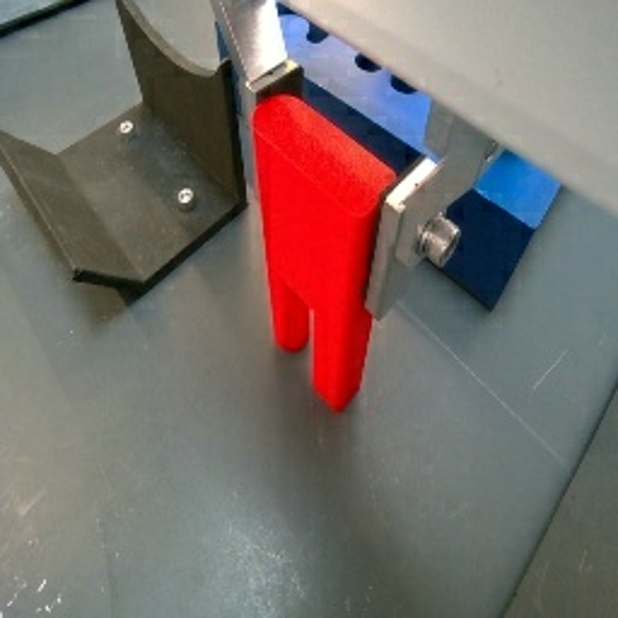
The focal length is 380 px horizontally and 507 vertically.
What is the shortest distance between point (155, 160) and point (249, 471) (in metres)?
0.18

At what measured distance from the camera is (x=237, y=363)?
0.654 ft

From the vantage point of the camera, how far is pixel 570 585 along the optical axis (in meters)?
0.14

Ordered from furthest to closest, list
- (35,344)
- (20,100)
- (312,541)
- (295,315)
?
(20,100) > (35,344) > (295,315) > (312,541)

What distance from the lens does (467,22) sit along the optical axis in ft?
0.20

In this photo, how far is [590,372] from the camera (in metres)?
0.20

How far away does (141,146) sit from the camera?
266mm

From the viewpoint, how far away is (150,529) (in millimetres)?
164

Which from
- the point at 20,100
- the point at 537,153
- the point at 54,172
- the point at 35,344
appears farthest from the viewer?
the point at 20,100

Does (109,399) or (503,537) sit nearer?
(503,537)

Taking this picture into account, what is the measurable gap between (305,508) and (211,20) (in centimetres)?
34.7

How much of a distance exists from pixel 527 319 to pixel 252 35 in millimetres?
183

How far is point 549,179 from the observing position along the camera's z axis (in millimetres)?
188

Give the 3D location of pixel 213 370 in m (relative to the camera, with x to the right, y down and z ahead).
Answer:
(-0.046, 0.023, 0.197)

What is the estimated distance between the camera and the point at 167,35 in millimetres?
348

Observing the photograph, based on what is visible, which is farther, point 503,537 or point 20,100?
point 20,100

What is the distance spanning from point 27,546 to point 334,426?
0.14 metres

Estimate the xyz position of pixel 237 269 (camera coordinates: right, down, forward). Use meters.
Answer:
(-0.038, -0.019, 0.227)

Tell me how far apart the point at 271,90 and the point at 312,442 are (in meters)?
0.12

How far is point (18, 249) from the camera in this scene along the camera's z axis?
234 mm

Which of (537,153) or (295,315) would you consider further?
(295,315)

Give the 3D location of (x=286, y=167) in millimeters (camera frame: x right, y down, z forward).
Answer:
(-5, -35, 122)

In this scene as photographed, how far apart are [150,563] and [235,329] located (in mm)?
92
